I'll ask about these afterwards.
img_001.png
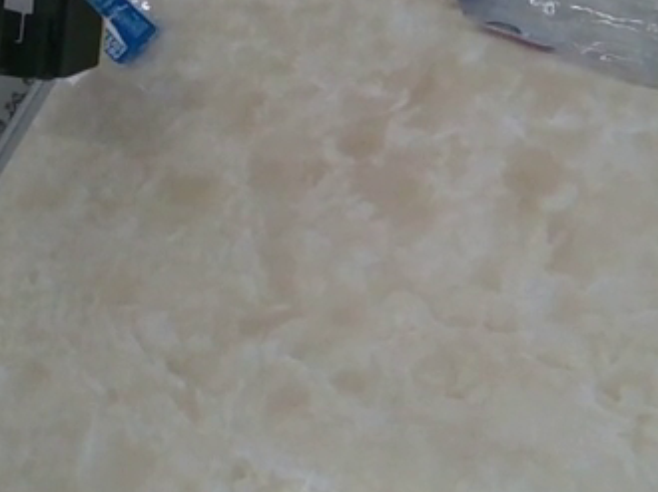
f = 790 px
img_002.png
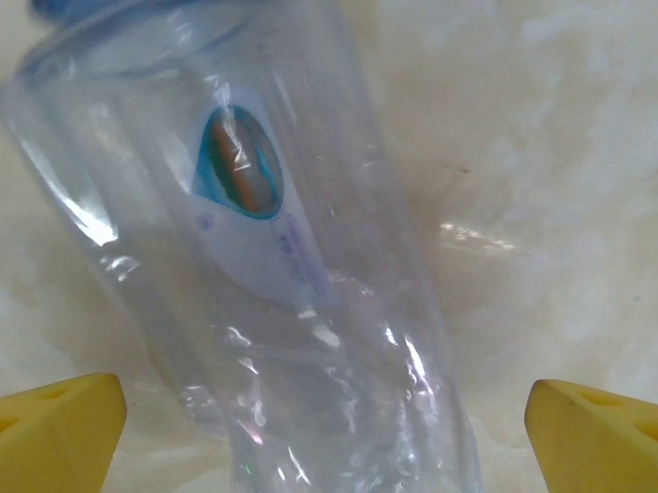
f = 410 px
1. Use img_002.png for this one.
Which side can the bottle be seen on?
left
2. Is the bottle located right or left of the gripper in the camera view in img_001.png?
right
